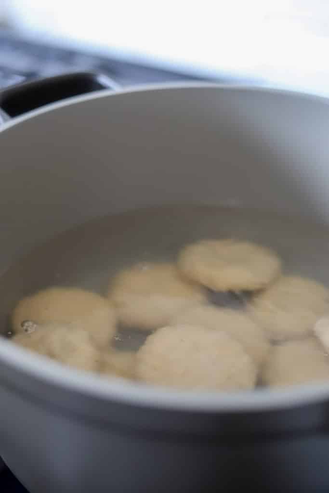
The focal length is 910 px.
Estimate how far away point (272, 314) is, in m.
0.490
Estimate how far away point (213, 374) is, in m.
0.386
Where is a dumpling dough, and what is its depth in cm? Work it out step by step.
Position in the image: (194, 360)
Edges: (137, 353), (255, 368)
Size in pixels = √((255 − 137)² + (368 − 353)²) = 119 px
True size ≈ 5.3 cm
Distance = focal length × true size ÷ size in pixels = 910 × 5.3 ÷ 119 = 40.5 cm
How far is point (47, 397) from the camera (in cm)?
30.6
